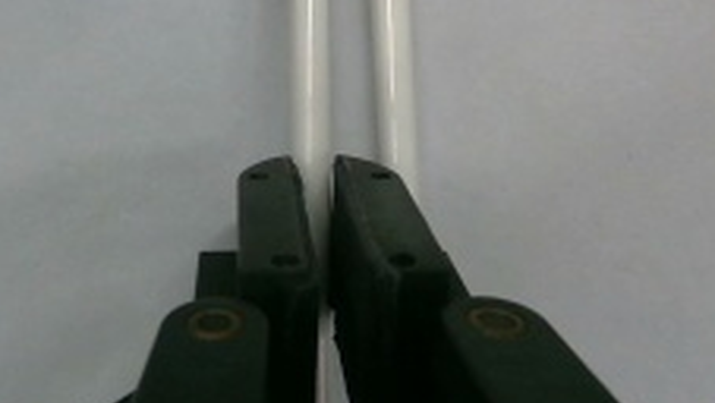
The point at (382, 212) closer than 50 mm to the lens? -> no
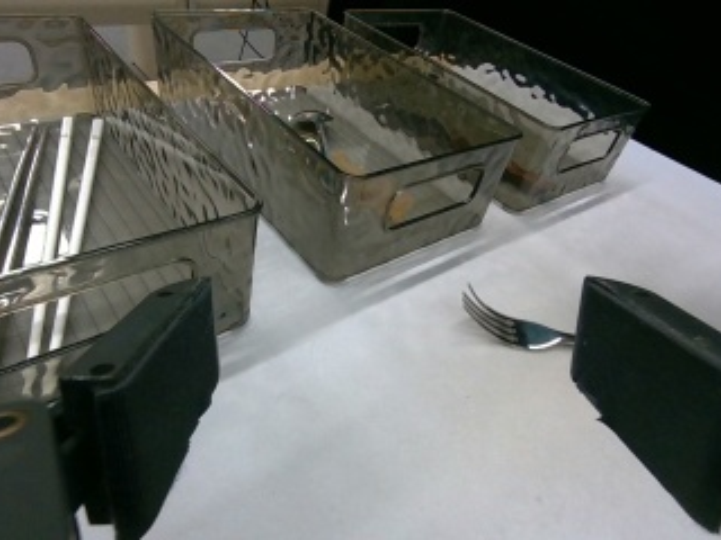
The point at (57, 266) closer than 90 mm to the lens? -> no
